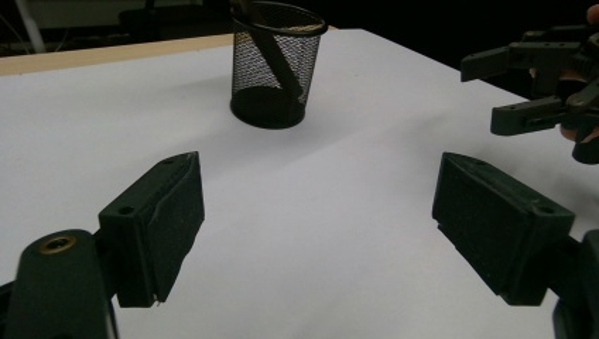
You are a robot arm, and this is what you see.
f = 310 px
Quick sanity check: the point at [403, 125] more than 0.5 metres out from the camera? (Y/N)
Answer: N.
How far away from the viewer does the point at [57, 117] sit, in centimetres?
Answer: 26.9
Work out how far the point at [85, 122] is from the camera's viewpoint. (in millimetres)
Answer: 272
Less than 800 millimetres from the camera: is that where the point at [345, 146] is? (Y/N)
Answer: Y.
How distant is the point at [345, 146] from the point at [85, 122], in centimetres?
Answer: 24.2
